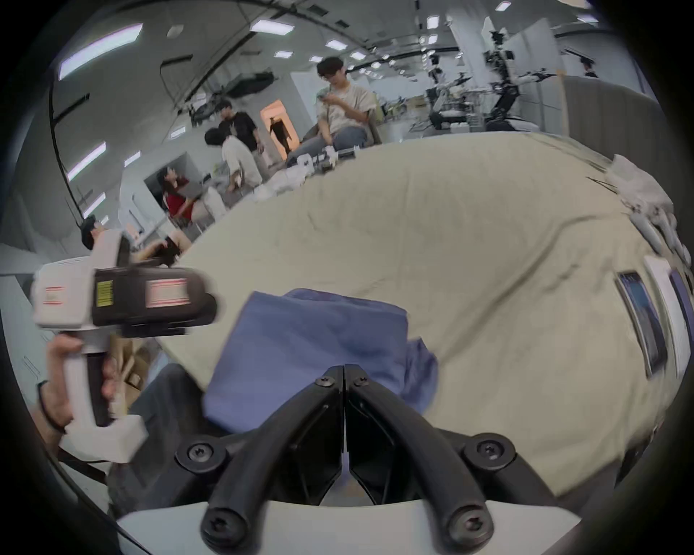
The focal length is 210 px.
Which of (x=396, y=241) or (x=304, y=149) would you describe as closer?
(x=396, y=241)

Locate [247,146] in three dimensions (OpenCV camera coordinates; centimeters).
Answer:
(-128.2, -168.8, 208.7)

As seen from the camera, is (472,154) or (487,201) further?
(472,154)

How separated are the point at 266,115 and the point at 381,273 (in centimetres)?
828.3

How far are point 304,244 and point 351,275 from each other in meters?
0.159

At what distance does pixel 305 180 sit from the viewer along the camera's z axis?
813mm

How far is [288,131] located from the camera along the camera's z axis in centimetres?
588.6

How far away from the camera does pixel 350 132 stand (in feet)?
3.760

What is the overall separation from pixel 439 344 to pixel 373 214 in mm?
290

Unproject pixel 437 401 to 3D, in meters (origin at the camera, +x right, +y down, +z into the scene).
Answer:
(0.078, 0.107, 0.147)

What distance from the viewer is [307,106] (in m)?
5.178

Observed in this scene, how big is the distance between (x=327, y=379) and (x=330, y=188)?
2.012ft

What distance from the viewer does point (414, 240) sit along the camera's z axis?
0.299 meters

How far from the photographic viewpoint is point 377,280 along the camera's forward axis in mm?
268

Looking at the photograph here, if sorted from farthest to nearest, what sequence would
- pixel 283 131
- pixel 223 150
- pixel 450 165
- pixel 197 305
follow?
pixel 283 131
pixel 223 150
pixel 450 165
pixel 197 305

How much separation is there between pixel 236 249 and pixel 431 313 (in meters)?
0.544

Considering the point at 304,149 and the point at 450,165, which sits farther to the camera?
the point at 304,149

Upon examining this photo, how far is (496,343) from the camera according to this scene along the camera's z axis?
0.518 ft

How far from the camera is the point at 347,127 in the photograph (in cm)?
120.3

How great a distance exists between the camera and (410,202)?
38.1 centimetres

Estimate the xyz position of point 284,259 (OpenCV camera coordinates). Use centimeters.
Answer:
(-12.4, -3.7, 39.3)

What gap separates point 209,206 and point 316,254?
1.978 meters

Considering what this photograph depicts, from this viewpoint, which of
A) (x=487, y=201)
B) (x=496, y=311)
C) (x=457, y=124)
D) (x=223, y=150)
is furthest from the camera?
(x=457, y=124)
